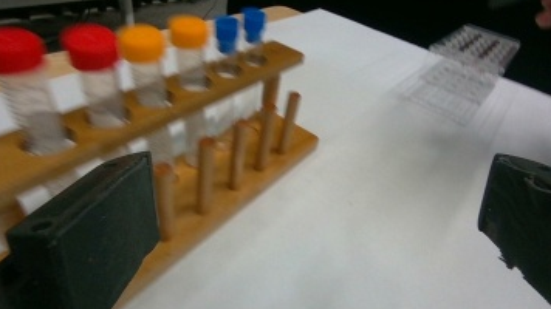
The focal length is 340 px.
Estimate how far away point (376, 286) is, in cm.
22.0
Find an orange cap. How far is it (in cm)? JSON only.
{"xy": [189, 31], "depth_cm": 18.2}
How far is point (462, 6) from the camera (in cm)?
92.7
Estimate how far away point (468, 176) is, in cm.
33.1
